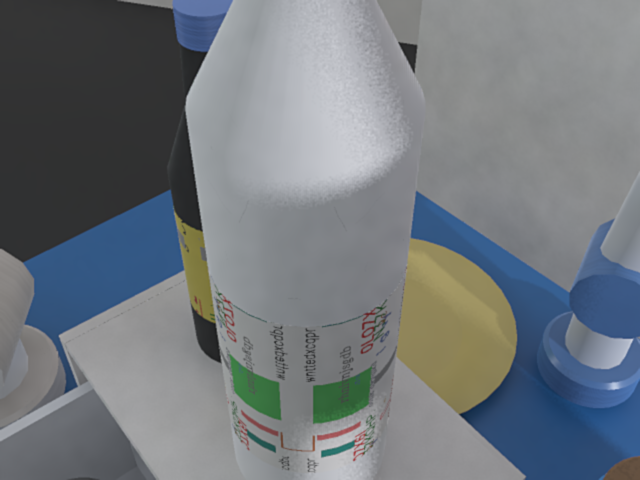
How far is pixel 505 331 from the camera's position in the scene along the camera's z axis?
68.8 centimetres

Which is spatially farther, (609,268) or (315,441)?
(609,268)

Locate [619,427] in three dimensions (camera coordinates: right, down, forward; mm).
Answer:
(254, 159, 630)

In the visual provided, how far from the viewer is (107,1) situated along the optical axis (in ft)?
10.616

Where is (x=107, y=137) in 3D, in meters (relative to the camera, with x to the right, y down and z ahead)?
(-0.719, -0.347, 2.513)

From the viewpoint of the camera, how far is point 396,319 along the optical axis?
0.331 m

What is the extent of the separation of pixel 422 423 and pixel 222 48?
0.277 meters

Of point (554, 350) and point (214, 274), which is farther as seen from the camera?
point (554, 350)

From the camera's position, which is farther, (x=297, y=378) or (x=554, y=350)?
(x=554, y=350)

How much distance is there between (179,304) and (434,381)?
259 millimetres

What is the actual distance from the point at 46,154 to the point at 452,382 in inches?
82.70

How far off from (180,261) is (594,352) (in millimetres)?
409

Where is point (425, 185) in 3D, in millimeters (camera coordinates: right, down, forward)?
(167, -86, 1177)

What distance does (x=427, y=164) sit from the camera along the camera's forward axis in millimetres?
1149

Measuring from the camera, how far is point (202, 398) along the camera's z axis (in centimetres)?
45.4

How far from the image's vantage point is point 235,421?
0.380 meters

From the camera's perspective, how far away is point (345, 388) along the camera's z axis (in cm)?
33.0

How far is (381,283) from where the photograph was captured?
296 millimetres

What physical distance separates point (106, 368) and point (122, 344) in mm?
20

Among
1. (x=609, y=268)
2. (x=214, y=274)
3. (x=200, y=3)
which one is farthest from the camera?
(x=609, y=268)

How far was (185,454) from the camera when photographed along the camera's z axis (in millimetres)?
427

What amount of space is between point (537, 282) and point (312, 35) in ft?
1.891

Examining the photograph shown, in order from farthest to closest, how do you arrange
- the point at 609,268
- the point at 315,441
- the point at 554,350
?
1. the point at 554,350
2. the point at 609,268
3. the point at 315,441
